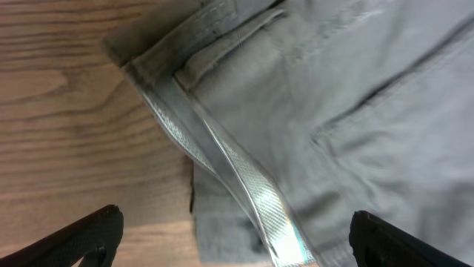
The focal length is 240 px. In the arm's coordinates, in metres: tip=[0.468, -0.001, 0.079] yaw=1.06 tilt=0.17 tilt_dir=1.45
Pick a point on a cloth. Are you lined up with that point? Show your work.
Cloth: pixel (329, 82)
Going straight down, the gripper lands at: (219, 142)
Error right in the picture ≈ 0.077 m
Error up in the picture ≈ 0.038 m
Picture right, in the arm's axes = (cos(yaw), sin(yaw)) = (cos(1.06), sin(1.06)) = (0.489, 0.872)
Picture up, in the arm's axes = (-sin(yaw), cos(yaw)) = (-0.872, 0.489)
Move = error right × picture right + error up × picture up = 0.077 × (0.489, 0.872) + 0.038 × (-0.872, 0.489) = (0.005, 0.086) m
New position = tip + move = (0.468, -0.001) + (0.005, 0.086) = (0.473, 0.085) m
Length of the move = √(0.005² + 0.086²) = 0.086 m
Lined up (within 0.02 m)? 0.086 ≥ 0.02, so no
